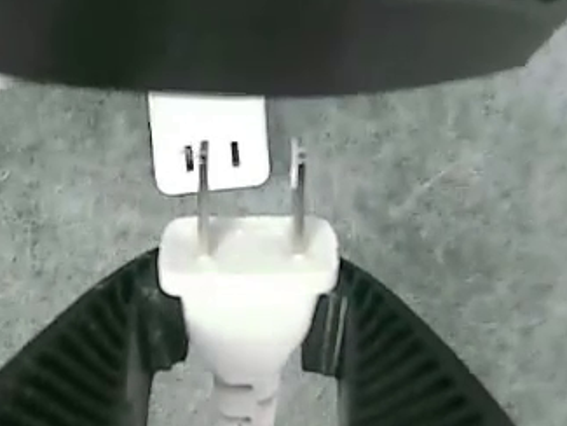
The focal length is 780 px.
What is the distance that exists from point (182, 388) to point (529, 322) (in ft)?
0.365

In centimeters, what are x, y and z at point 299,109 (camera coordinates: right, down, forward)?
(0.4, -3.0, 22.3)

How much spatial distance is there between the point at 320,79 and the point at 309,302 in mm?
53

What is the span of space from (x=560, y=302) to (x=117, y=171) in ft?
0.478

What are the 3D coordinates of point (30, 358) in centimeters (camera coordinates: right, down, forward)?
(-3.2, 1.8, 10.2)

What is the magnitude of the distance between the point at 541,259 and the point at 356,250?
61mm

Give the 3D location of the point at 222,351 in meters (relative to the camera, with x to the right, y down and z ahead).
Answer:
(-0.009, 0.021, 0.121)

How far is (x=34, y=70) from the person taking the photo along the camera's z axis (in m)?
0.067

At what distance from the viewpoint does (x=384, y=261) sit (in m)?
0.241

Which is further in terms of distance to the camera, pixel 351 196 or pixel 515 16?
pixel 351 196

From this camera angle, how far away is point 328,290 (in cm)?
12.1

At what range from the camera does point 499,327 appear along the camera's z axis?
0.833ft

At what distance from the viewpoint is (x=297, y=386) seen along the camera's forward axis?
248mm

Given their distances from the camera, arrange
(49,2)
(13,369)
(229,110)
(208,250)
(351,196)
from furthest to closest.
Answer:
1. (351,196)
2. (229,110)
3. (208,250)
4. (13,369)
5. (49,2)

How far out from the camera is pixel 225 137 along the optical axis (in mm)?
207

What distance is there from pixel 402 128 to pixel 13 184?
4.37 inches

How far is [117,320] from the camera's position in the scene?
0.365 ft

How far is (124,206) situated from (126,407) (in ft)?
0.418

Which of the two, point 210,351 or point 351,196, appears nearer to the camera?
point 210,351

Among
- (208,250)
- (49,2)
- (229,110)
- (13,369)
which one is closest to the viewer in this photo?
(49,2)

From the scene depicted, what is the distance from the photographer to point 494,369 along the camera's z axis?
25.8 centimetres

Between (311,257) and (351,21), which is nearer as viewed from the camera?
(351,21)

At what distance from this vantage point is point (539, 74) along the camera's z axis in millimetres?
233
